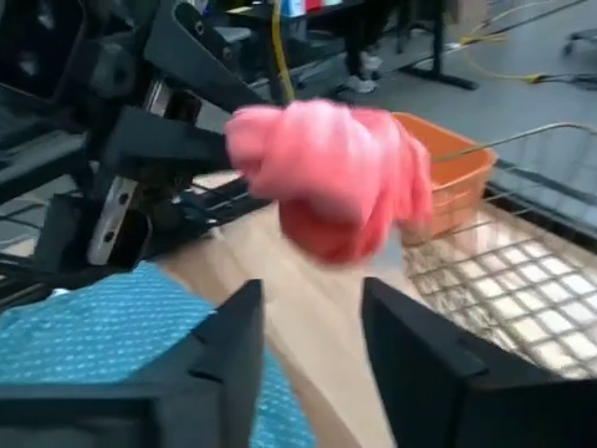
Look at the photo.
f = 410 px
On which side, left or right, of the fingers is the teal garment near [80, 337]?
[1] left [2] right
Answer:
[1] left
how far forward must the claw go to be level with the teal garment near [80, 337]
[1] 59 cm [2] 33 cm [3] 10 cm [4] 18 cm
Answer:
[4] 18 cm
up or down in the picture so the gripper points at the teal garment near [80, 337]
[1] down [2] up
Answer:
[1] down
